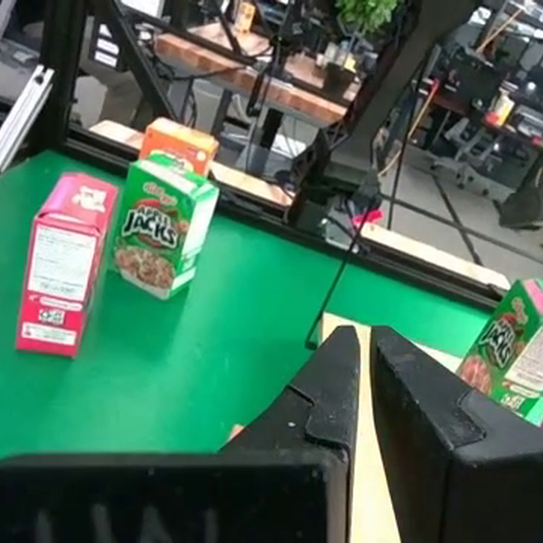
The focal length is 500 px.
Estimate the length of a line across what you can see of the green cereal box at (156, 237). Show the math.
Physical size ≈ 12.8 cm
Opposite edges: (141, 287), (179, 163)
Apparent size = √((179 - 141)² + (287 - 163)²) = 130 px
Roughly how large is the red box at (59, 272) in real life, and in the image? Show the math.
Physical size ≈ 13.7 cm
Opposite edges: (38, 351), (85, 176)
Apparent size = √((85 - 38)² + (351 - 176)²) = 181 px
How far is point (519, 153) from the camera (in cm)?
455.2
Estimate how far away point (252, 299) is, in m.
0.547
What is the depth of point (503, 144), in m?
4.493
